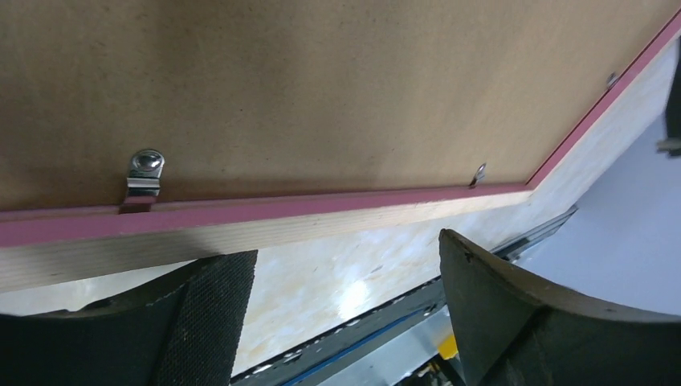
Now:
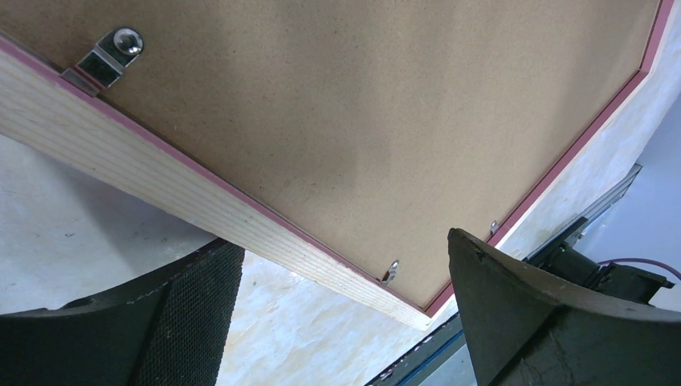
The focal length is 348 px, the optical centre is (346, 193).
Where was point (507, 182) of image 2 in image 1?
[526, 120]
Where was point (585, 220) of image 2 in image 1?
[526, 242]
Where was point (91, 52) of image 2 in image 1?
moved
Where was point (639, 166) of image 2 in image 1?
[575, 207]
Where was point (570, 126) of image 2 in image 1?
[594, 90]
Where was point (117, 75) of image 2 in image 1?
moved
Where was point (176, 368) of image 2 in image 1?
on the gripper
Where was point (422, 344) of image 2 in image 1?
[345, 327]
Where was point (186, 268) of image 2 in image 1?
on the gripper
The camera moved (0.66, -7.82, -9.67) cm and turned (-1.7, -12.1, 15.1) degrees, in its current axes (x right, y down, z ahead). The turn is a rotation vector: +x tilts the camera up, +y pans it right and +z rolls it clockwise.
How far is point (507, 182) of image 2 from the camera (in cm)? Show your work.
In image 1: (526, 120)
Lens distortion: small
Corrected for the turn = (526, 120) rotated by (1.7, 12.1, -15.1) degrees = (601, 36)
Parallax in y = 36 - 182 = -146 px
Pixels from centre = 36 - 193 = -157 px
Depth = (focal length * move down - pixels from centre * move ahead) / parallax = (348 * (-7.82) - (-157) * (-9.67)) / (-146) = (-2721.36 - 1518.19) / (-146) = -4239.55 / (-146) = 29.0 cm
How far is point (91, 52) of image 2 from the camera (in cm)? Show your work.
In image 1: it moved, so can't triangulate
Estimated depth ≈ 8.5 cm
